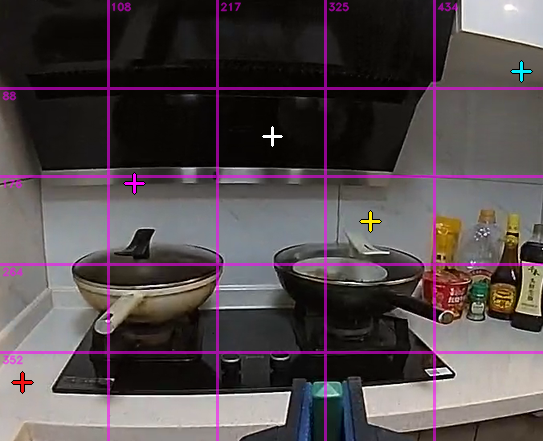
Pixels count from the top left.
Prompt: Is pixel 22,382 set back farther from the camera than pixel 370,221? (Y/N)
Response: N

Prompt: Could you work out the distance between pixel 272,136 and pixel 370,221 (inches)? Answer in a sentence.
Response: Measured in 3D, the distance from pixel 272,136 to pixel 370,221 is 14.8in.

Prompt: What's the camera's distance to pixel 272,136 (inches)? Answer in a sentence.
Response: The depth of pixel 272,136 is 45.7in.

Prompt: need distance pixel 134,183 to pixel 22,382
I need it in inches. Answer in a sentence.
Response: As the crow flies, pixel 134,183 to pixel 22,382 is 22.8in.

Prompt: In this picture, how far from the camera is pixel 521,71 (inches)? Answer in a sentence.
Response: In camera coordinates, pixel 521,71 has a depth of 46.4in.

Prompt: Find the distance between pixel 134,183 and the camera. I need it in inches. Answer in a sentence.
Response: Along the camera's viewing axis, pixel 134,183 is 48.4in out.

